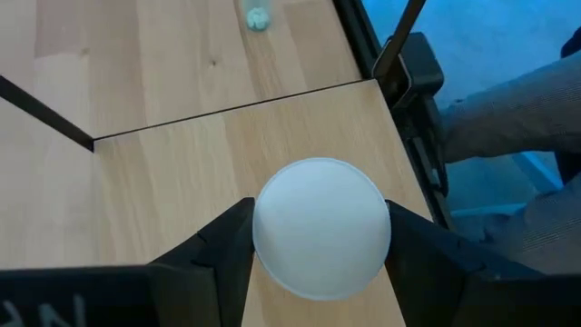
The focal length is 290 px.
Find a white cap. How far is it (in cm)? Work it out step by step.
Location: (321, 226)
Opposite edges: (321, 158), (321, 299)
Size in pixels = 299 - 158 = 141 px
Physical size ≈ 4.5 cm
Depth = focal length * physical size / size in pixels = 290 * 4.5 / 141 = 9.3 cm
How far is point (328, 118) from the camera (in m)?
0.20
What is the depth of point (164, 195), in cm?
18.1
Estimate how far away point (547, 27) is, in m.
1.25
